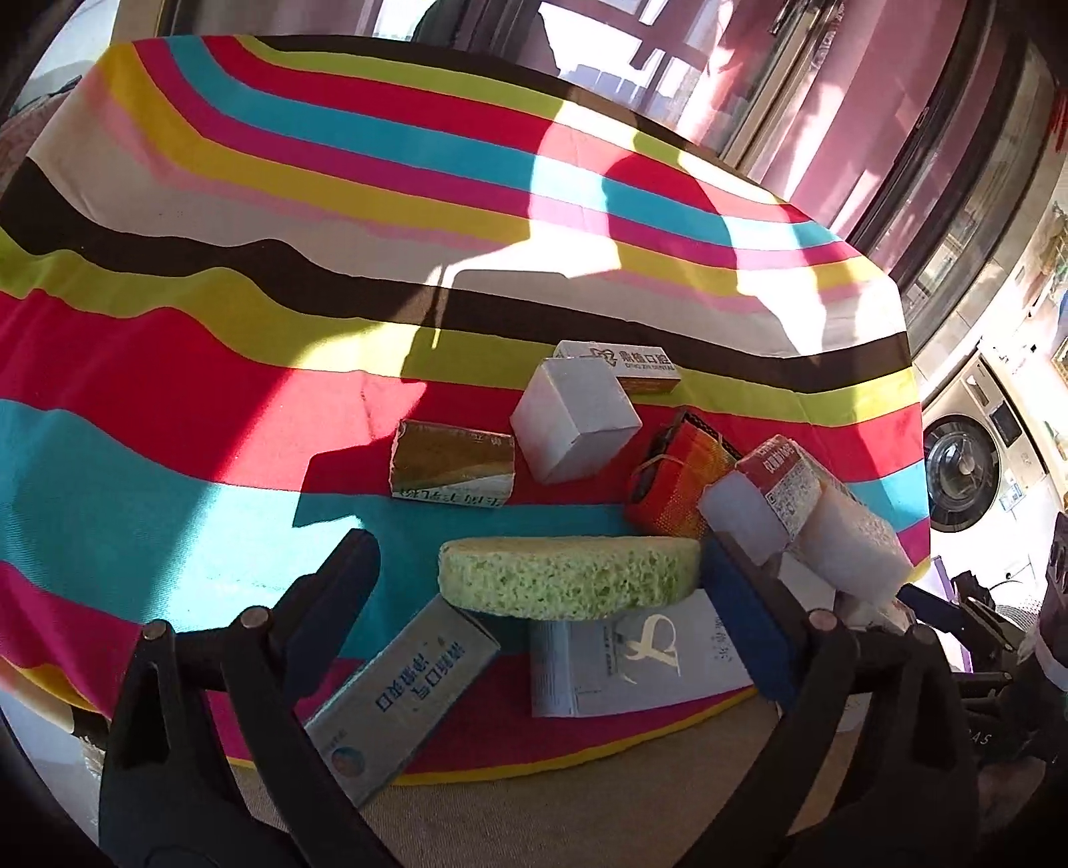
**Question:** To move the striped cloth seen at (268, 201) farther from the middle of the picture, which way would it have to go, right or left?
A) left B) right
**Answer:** A)

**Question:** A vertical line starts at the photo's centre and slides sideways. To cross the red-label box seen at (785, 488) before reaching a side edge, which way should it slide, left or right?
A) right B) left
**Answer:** A)

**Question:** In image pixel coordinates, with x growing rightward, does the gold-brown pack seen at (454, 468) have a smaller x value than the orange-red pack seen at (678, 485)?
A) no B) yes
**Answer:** B)

